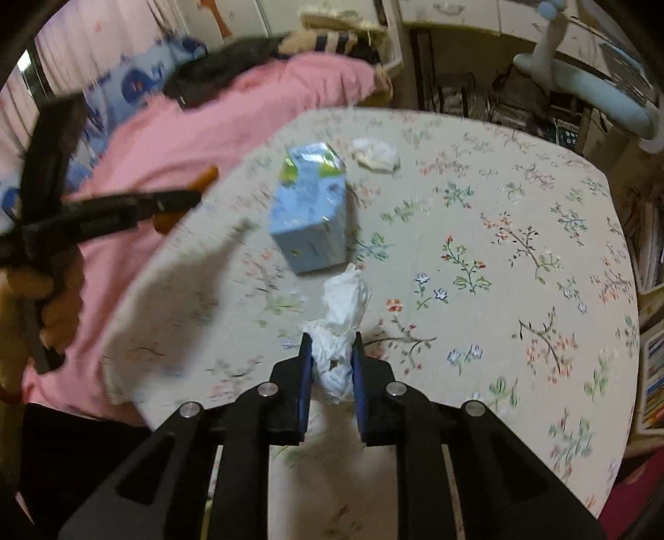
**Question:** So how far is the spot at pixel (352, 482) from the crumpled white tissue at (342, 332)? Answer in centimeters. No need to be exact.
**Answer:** 9 cm

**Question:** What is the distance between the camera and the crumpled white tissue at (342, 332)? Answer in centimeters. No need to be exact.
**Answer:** 11 cm

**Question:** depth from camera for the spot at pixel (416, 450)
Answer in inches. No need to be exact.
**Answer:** 2 in

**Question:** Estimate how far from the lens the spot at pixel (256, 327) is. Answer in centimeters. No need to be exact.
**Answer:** 18 cm

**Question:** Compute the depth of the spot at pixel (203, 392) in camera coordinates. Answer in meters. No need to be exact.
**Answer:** 0.16 m

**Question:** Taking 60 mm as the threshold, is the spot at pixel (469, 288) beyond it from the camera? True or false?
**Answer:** True

